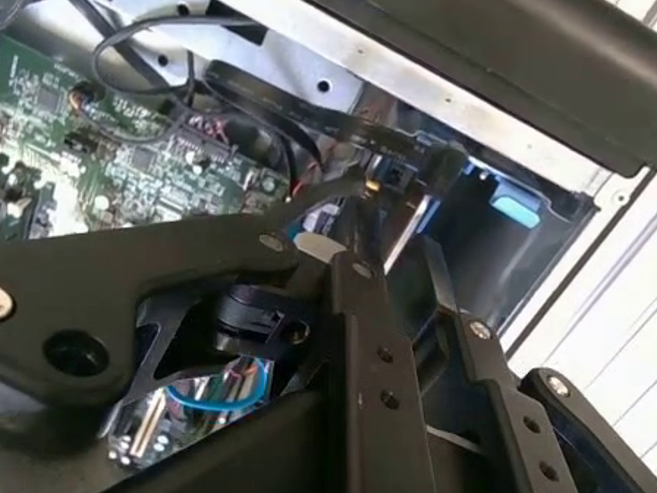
depth diff the spot at (x=616, y=85) - the spot at (x=200, y=358):
5.4 centimetres
d(the spot at (x=560, y=364), the spot at (x=574, y=223)):
23.4 centimetres
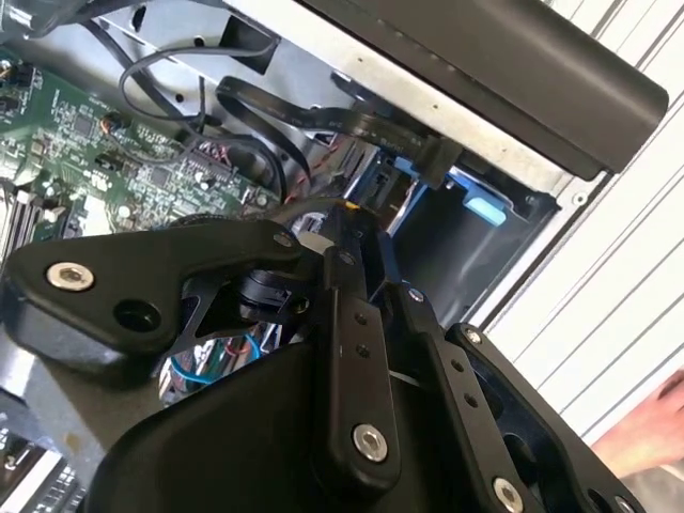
depth diff the spot at (x=526, y=342) - the spot at (x=80, y=462):
30.4 centimetres
d(the spot at (x=526, y=342), the spot at (x=112, y=350)):
36.5 centimetres
